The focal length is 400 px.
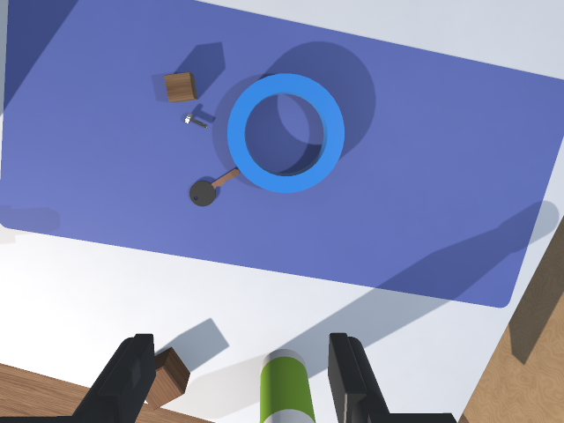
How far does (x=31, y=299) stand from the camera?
0.41 meters

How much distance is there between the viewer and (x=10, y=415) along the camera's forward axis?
1.43m

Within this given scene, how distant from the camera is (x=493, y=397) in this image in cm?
63.9

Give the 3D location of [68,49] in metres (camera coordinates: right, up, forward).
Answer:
(-0.194, 0.147, 0.365)

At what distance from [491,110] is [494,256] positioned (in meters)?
0.15

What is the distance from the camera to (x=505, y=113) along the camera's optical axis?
1.297 feet

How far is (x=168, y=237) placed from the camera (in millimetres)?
407

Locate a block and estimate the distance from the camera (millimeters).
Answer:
[167,379], 399 millimeters

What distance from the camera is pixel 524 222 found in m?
0.42

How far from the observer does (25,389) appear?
1.41 m

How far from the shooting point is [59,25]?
0.36m

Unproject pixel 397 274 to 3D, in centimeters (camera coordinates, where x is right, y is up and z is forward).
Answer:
(12.3, -6.7, 42.6)

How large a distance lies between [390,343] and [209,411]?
0.22 metres

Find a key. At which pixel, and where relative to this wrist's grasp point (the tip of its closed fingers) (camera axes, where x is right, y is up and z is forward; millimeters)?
[208, 189], offset (-58, 73, 253)

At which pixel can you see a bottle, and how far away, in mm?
[285,389], 373 mm

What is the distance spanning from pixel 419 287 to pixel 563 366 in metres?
0.29

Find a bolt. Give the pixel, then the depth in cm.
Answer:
[195, 121], 37.7 cm

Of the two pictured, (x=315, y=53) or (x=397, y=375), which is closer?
(x=315, y=53)

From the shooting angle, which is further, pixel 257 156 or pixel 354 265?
pixel 354 265

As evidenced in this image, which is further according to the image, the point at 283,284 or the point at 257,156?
the point at 283,284

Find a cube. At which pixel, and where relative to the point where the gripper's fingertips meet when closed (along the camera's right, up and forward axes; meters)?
(181, 87), offset (-0.075, 0.160, 0.214)

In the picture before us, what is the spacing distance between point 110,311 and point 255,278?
0.15 meters
